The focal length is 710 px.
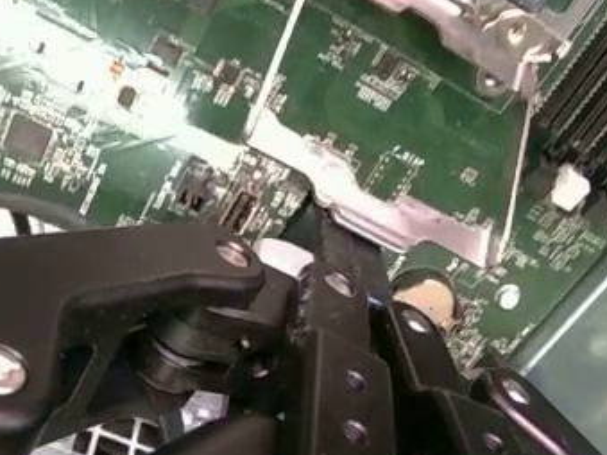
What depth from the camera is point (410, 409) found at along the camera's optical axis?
105mm

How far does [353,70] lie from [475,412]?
10.9 cm

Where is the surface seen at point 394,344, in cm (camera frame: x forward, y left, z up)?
(11.9, -1.5, -2.0)

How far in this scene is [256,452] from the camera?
0.080 meters

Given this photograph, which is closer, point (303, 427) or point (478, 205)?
point (303, 427)

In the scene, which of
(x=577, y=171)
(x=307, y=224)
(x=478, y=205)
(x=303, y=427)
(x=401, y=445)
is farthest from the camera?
(x=478, y=205)

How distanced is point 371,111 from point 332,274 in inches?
2.98

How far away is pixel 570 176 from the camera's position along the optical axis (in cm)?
18.4

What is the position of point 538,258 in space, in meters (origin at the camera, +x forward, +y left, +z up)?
(0.215, -0.070, -0.010)

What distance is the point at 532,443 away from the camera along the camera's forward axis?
4.24 inches

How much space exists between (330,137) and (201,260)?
9.3cm

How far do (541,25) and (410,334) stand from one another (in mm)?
94

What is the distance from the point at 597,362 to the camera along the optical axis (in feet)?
0.662

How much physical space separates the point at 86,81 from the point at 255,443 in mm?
131

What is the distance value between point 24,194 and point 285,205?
0.073 metres

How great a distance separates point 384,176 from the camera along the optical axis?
0.657 feet

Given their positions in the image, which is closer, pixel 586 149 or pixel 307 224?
pixel 307 224

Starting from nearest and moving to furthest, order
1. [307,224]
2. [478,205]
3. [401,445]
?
[401,445] → [307,224] → [478,205]

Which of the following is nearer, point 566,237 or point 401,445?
point 401,445

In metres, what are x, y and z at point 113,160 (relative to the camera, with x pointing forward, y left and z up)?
(0.194, 0.052, 0.018)

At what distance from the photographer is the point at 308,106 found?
7.47 inches

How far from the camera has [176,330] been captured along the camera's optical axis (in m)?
0.106

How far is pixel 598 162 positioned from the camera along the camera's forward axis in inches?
7.55
